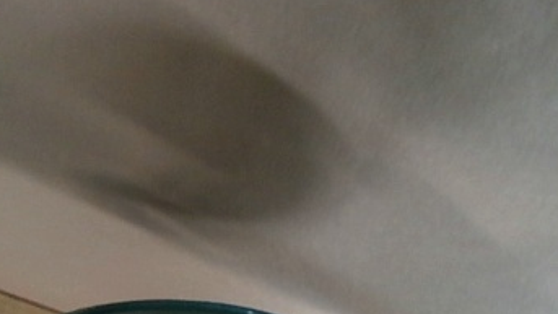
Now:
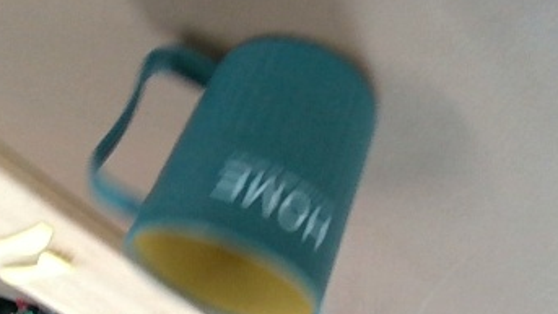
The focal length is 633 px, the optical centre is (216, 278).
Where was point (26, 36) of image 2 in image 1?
out of view
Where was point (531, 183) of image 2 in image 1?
out of view
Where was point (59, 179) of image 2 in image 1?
out of view
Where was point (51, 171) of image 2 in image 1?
out of view
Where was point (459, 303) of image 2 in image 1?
out of view
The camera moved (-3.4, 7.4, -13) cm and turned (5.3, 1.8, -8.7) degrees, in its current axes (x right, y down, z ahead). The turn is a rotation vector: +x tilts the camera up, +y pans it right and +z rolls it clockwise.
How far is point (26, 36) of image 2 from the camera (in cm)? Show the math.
Same point in image 1: out of view, so can't triangulate
Estimated depth ≈ 31.4 cm
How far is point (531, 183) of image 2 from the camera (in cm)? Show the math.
Same point in image 1: out of view, so can't triangulate
Estimated depth ≈ 27.9 cm
